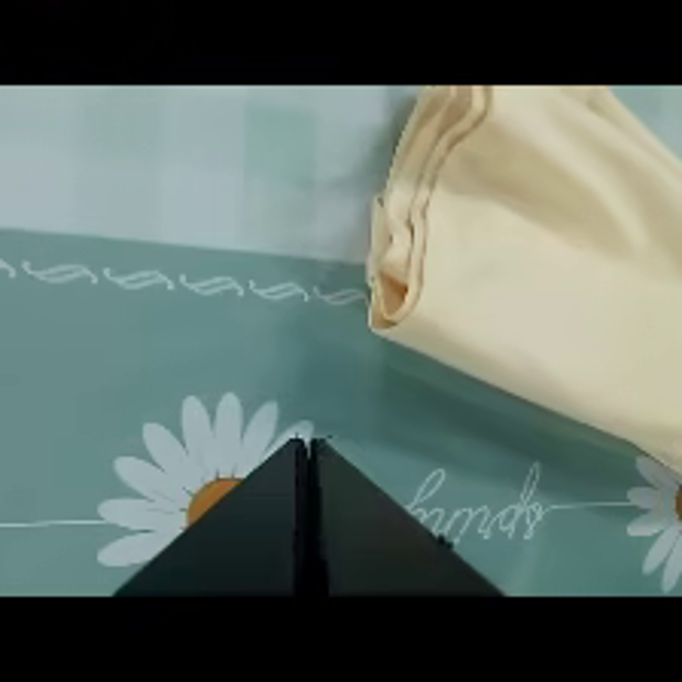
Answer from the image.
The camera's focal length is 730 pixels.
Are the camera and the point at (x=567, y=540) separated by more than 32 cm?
yes
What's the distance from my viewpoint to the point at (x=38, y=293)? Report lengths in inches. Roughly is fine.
13 in
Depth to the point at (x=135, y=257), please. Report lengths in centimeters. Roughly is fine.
35 cm
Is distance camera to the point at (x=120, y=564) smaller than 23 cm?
no
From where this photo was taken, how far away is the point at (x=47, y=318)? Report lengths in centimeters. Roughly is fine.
33 cm
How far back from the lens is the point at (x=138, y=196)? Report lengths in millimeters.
349 mm
